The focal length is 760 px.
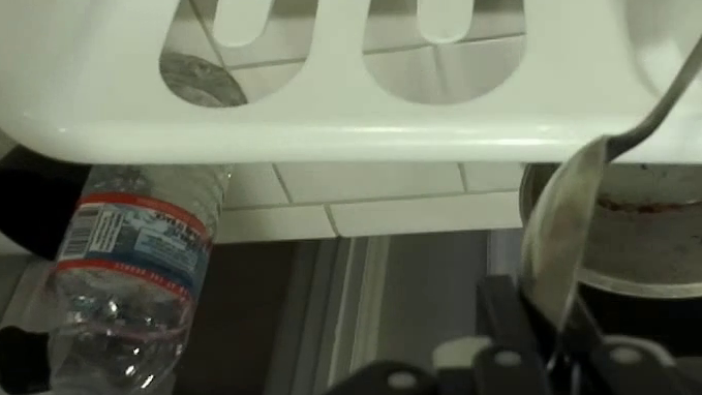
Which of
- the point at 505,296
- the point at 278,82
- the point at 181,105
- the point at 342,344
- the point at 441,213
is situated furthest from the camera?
the point at 342,344

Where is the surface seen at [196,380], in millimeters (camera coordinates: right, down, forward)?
(-532, 635, 2635)

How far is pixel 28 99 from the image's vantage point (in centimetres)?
27.8

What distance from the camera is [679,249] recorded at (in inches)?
16.20

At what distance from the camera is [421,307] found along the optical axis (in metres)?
1.612

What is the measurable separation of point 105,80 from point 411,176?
0.198 meters

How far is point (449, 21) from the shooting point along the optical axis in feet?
0.936

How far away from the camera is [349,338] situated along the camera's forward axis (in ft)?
5.103

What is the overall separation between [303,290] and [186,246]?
1.348 metres

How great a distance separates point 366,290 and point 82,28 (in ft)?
4.465

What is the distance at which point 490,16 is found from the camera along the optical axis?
352 mm

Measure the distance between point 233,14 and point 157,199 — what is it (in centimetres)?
8.9

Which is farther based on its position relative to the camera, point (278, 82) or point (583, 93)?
point (278, 82)

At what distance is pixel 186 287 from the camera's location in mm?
333

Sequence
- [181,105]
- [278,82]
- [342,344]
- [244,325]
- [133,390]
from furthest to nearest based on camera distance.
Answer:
[244,325] → [342,344] → [278,82] → [133,390] → [181,105]

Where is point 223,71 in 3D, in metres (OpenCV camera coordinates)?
(-0.065, -0.064, 0.399)

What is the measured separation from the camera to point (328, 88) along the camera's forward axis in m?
0.274

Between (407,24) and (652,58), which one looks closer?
(652,58)

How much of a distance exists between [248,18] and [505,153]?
0.382 ft

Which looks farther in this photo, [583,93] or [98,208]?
[98,208]

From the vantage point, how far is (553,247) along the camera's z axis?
15.9 cm

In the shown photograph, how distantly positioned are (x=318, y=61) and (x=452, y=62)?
113 mm

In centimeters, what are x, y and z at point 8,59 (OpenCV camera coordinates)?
(-11.6, -4.7, 26.8)
